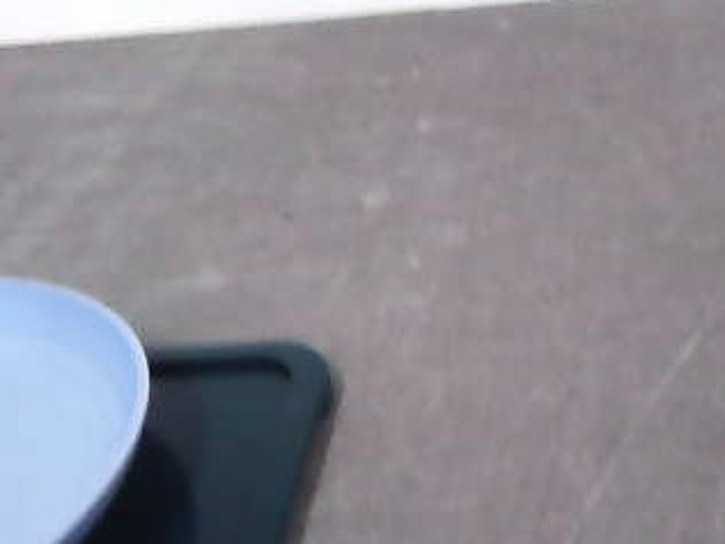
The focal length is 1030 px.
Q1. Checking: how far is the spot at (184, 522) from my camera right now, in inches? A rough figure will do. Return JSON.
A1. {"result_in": 12}

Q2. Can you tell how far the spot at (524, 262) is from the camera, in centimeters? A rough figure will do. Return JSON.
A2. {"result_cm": 41}

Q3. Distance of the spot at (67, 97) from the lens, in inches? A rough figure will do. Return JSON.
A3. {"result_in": 25}

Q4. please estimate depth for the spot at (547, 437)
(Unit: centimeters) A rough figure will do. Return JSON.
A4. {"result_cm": 32}

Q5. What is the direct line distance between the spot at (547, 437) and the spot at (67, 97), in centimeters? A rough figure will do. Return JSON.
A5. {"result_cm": 43}

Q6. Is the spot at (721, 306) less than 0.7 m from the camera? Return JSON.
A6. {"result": true}

